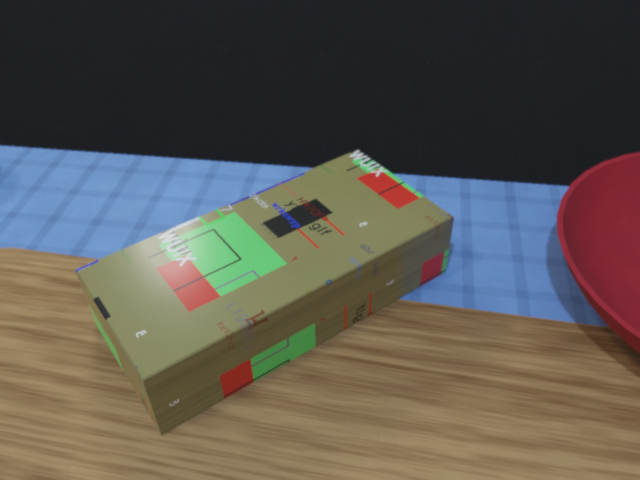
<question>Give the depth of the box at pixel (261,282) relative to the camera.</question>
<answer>30.5 cm</answer>
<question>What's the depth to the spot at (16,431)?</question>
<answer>29.5 cm</answer>
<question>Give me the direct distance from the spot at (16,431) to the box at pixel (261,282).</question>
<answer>13.5 cm</answer>
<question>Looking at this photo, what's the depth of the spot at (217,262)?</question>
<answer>31.7 cm</answer>
